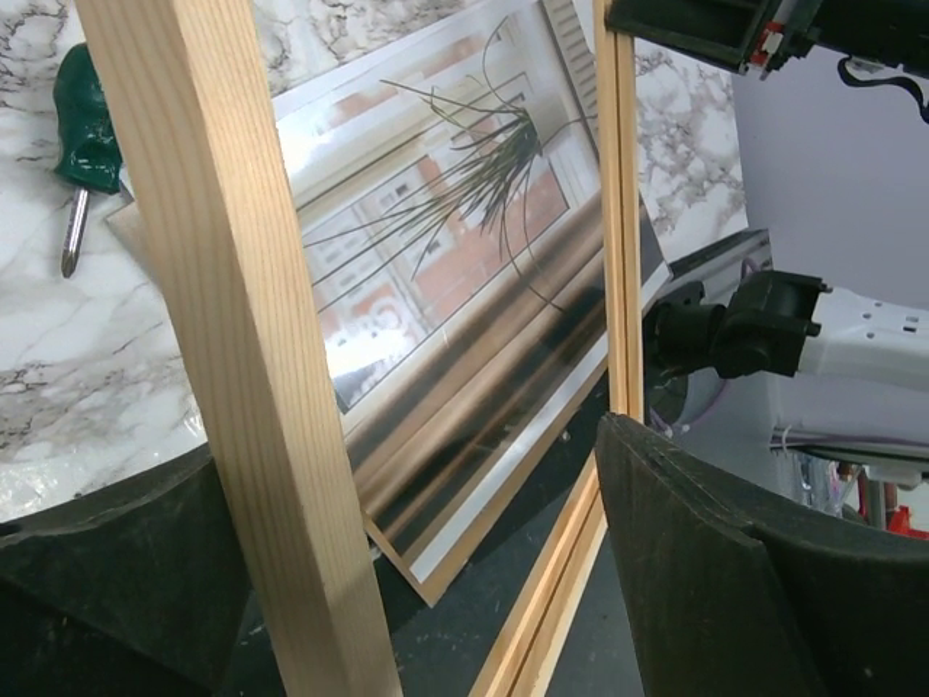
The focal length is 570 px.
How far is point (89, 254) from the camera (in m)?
0.255
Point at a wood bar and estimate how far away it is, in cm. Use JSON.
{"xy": [179, 64], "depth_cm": 8.7}
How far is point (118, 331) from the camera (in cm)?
26.4
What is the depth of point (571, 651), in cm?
50.8
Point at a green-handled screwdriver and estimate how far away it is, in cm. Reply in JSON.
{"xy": [92, 160], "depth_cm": 23.4}
